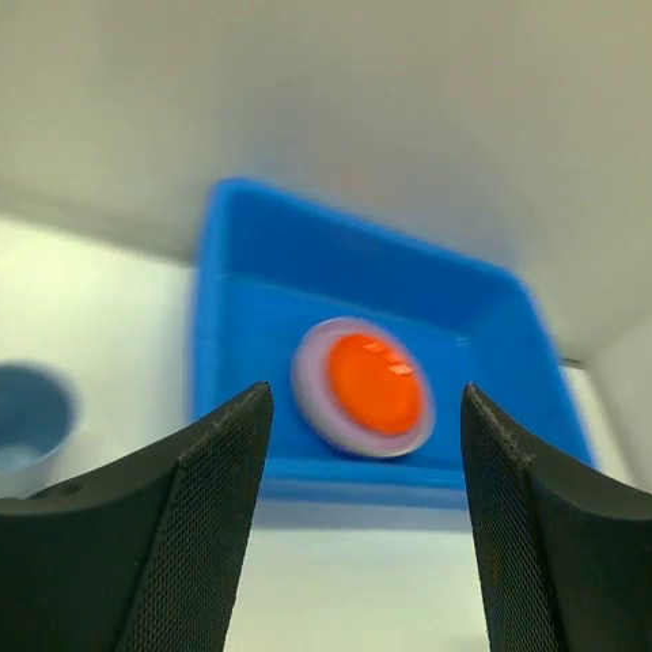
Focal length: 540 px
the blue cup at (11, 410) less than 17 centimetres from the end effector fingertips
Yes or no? no
